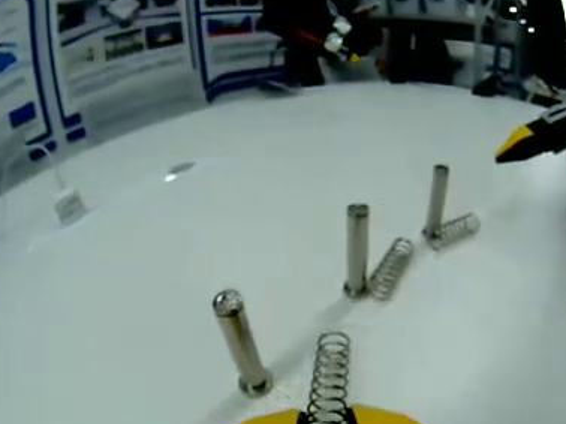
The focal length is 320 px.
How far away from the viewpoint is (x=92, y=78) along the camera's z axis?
158.7cm

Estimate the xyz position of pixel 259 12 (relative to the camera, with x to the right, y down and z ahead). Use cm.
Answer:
(-21.9, -156.0, 213.0)

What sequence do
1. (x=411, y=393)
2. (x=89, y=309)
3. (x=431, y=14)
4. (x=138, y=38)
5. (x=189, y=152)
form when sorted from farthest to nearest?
(x=431, y=14) → (x=138, y=38) → (x=189, y=152) → (x=89, y=309) → (x=411, y=393)

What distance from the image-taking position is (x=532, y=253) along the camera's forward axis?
196 mm

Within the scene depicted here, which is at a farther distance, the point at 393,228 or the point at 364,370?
the point at 393,228

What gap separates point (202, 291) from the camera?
205 mm

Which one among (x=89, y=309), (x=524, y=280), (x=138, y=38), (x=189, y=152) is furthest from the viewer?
(x=138, y=38)

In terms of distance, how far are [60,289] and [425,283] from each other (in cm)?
29.3

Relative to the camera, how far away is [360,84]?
1.318 meters

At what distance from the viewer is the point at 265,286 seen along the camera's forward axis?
20.2 cm

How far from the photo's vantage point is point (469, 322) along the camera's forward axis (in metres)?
0.151

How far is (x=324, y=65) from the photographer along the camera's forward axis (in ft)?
4.516

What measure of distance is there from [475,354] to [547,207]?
0.790 ft

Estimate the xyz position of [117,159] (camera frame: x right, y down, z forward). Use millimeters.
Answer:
(-343, -119, 594)

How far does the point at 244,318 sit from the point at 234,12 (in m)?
2.466

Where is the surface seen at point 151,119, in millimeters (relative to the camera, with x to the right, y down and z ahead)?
(-441, -322, 980)

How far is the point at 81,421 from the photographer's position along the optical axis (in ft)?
0.389

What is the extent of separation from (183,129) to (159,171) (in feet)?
1.048

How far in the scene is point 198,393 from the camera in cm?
13.6

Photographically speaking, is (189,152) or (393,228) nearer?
(393,228)

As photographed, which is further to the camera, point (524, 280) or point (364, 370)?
point (524, 280)

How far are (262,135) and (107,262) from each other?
372mm

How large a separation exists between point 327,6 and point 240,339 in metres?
1.579
